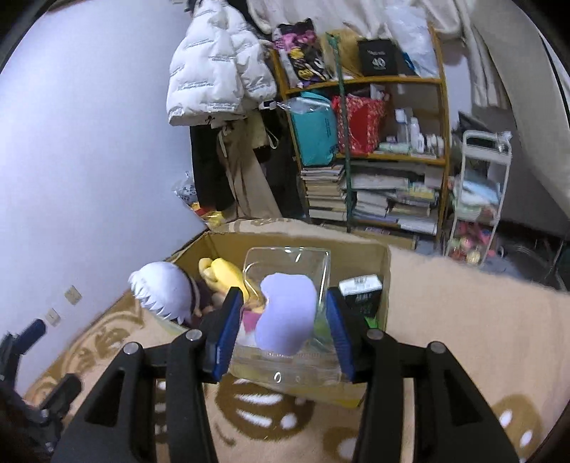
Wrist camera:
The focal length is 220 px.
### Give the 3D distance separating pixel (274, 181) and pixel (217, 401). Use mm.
1037 mm

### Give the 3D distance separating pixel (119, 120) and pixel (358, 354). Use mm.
1279 mm

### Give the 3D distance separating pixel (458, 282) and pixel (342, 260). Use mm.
213 mm

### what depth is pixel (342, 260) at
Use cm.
23.8 cm

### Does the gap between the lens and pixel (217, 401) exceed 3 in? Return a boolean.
True

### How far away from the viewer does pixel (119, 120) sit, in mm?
770 mm

